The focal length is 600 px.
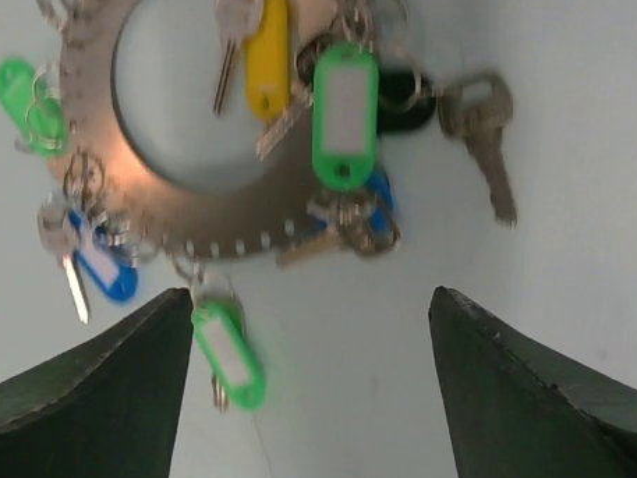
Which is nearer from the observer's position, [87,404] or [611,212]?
[87,404]

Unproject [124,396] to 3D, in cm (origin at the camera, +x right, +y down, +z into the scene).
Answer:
(-3.1, 2.5, 9.5)

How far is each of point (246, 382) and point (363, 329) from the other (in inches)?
2.26

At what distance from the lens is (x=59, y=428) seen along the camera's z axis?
71mm

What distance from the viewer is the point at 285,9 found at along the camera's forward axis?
21.4 cm

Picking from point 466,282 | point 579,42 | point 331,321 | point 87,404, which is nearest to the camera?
point 87,404

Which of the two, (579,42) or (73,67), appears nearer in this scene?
(579,42)

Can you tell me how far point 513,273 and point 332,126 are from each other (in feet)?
0.27

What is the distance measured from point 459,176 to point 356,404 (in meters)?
0.10

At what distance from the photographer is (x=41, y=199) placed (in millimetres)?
278

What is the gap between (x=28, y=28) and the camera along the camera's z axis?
0.26 meters

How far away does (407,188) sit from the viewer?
0.718 ft

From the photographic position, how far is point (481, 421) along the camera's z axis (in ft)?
0.34

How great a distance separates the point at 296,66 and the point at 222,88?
0.03 metres

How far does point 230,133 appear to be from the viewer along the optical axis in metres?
0.24

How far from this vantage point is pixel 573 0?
0.19 metres

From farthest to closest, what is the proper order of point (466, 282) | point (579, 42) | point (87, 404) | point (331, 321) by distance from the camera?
1. point (331, 321)
2. point (466, 282)
3. point (579, 42)
4. point (87, 404)

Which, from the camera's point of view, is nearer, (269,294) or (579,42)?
(579,42)

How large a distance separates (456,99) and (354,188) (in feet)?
0.15

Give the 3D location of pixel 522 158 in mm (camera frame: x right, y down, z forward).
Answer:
(69, -27, 204)

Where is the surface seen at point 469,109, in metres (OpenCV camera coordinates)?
(0.051, -0.044, 0.205)

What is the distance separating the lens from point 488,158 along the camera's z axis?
0.679ft

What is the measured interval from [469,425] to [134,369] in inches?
2.43
